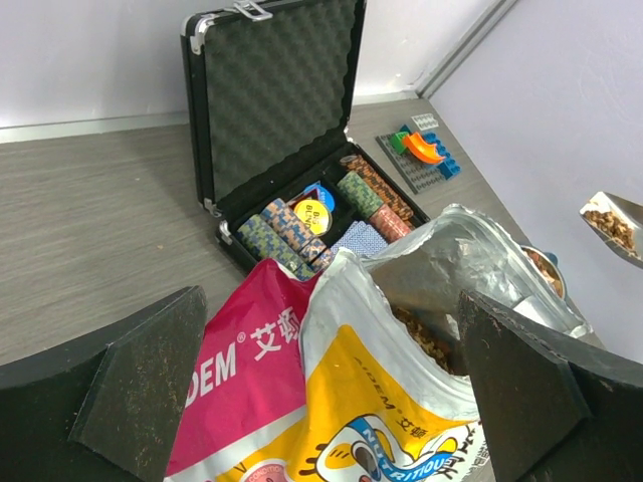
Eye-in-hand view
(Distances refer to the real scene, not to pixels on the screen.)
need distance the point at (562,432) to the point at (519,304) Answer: Approximately 28.4 cm.
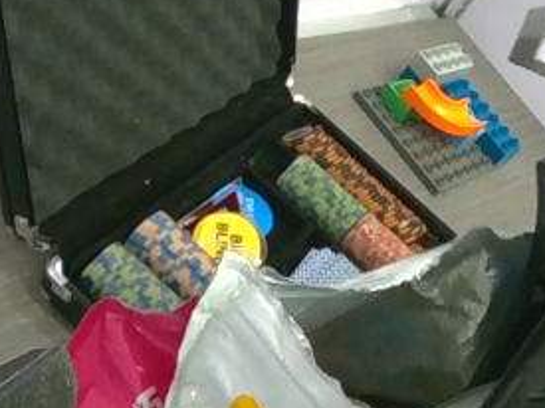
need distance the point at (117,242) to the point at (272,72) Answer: Approximately 23.5 cm.
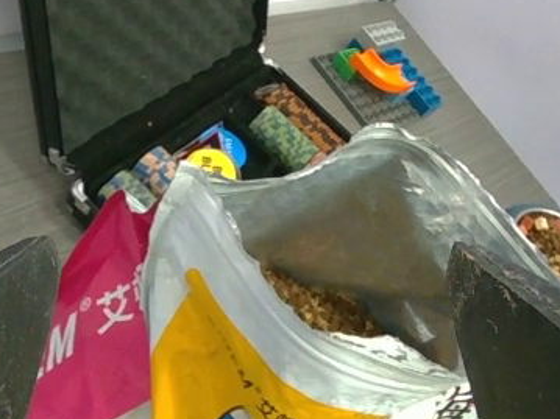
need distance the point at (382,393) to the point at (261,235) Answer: Approximately 11.2 cm.
